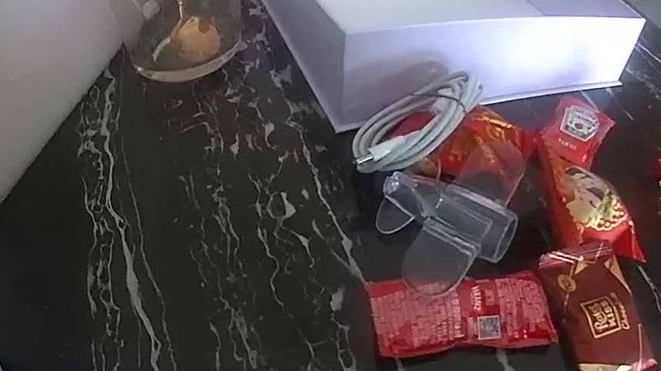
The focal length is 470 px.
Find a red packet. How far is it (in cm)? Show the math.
Location: (502, 314)
Opposite edges: (459, 284), (464, 346)
Size in the image = √((464 − 459)² + (346 − 284)²) = 62 px
Actual size ≈ 2.5 cm
Depth = focal length × actual size ÷ size in the image = 470 × 2.5 ÷ 62 = 19.0 cm
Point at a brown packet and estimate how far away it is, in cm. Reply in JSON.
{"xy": [595, 314], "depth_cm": 17.0}
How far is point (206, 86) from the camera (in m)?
0.26
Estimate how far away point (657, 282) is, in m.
0.19
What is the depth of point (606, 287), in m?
0.17
